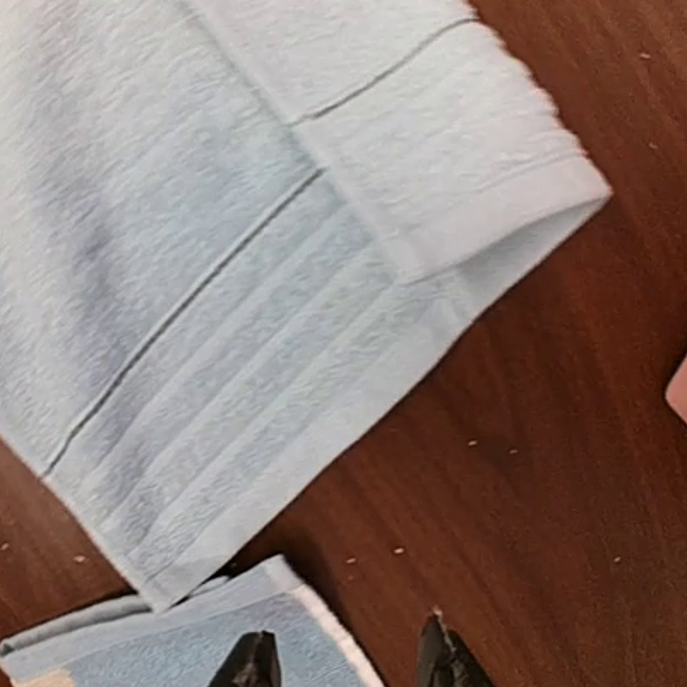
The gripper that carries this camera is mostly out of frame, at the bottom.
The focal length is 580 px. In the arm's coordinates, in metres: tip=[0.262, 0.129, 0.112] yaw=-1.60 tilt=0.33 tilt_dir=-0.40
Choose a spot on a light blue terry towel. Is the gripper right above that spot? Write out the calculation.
Light blue terry towel: at (185, 196)
Where the gripper would land: (310, 475)
Error right in the image ≈ -0.039 m
Error up in the image ≈ 0.094 m
Image right, in the arm's axes = (cos(yaw), sin(yaw)) = (cos(-1.60), sin(-1.60)) = (-0.029, -1.000)
Image up, in the arm's axes = (-sin(yaw), cos(yaw)) = (1.000, -0.029)
Move = error right × image right + error up × image up = -0.039 × (-0.029, -1.000) + 0.094 × (1.000, -0.029) = (0.095, 0.036) m
Goal = tip + move = (0.262, 0.129) + (0.095, 0.036) = (0.357, 0.165) m
Distance to move = √(0.095² + 0.036²) = 0.102 m
Lined up (within 0.02 m)? 0.102 ≥ 0.02, so no
